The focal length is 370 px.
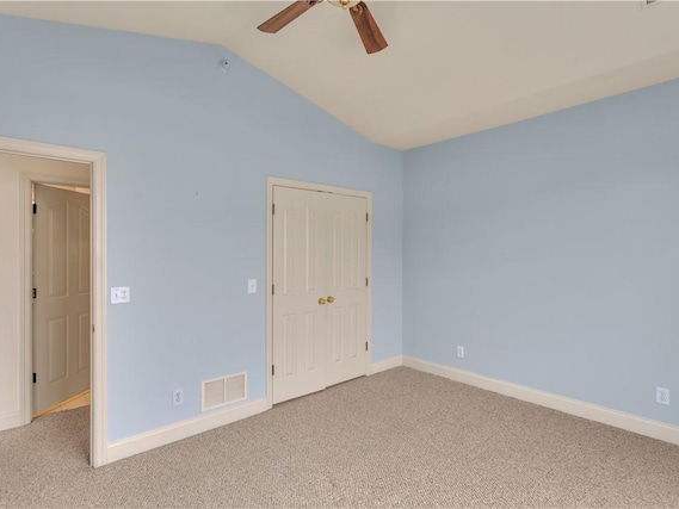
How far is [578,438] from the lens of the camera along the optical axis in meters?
2.68

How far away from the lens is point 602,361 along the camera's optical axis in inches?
115

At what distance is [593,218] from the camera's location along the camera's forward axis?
2.95 meters

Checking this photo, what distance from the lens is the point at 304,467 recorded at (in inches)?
95.0

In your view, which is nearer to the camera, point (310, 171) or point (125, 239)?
point (125, 239)

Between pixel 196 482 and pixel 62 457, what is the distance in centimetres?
104

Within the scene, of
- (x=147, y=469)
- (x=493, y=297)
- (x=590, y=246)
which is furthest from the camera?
(x=493, y=297)

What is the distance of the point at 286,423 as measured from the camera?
9.98ft

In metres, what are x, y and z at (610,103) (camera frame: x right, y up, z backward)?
(2.15, 1.20, -2.85)

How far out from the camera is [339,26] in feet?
8.59

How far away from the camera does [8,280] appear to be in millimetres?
3052

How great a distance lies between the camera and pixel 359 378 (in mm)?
4064

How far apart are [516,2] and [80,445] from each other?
13.5 feet

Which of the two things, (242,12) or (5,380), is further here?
(5,380)

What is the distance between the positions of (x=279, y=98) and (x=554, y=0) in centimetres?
222

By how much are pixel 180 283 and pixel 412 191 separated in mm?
2759

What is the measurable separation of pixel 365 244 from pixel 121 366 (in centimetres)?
252

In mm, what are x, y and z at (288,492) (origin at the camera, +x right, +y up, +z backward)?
(-293, -1380, -2166)

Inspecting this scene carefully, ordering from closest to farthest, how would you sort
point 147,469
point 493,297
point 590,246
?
1. point 147,469
2. point 590,246
3. point 493,297

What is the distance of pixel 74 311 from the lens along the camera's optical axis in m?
3.62

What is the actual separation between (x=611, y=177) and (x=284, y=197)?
2.73 m

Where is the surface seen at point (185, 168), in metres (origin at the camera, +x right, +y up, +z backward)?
(-1.16, 0.65, -2.88)
